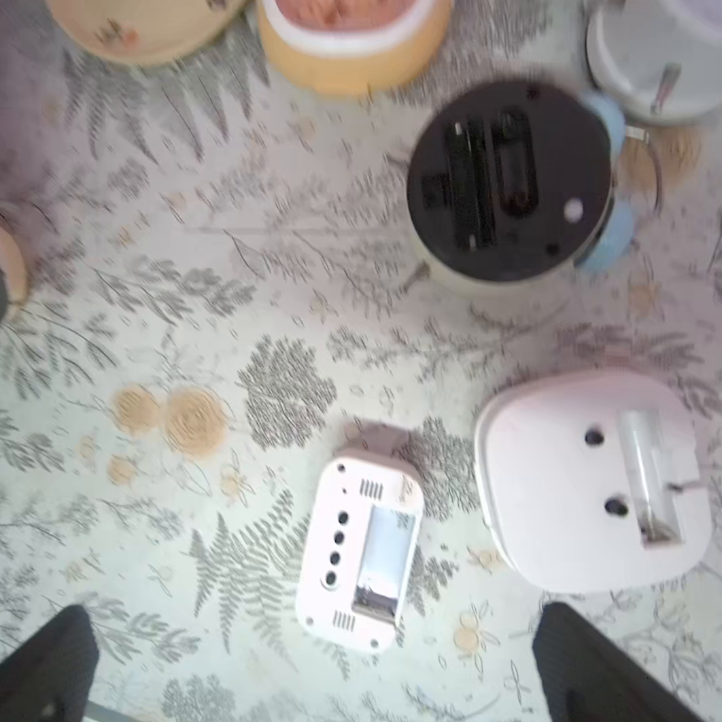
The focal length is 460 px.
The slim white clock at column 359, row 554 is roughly 57 mm across.
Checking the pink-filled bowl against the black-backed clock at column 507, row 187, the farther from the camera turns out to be the pink-filled bowl.
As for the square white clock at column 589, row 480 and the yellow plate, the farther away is the yellow plate.
